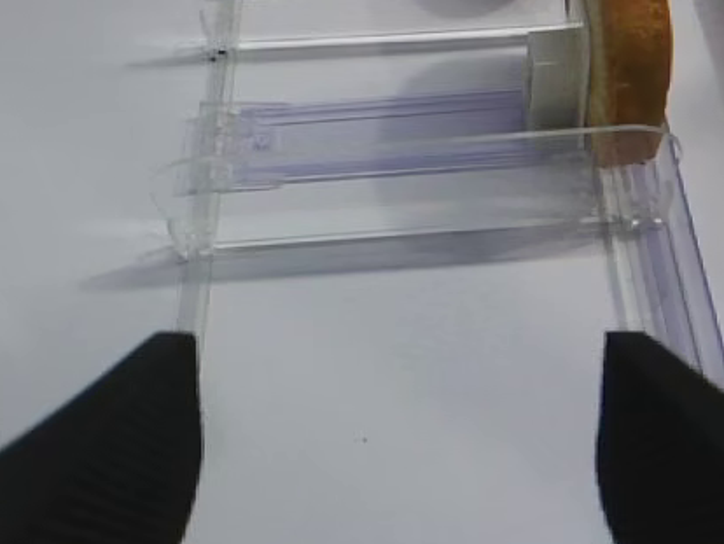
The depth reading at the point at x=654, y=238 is 29.3 cm.
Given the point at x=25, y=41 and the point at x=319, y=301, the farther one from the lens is the point at x=25, y=41.
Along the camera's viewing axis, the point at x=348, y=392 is 28.6 cm out.
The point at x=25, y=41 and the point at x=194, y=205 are 12.1 cm apart.
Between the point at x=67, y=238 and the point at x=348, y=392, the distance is 12.4 cm.
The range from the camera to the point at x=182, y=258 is 31.4 cm.
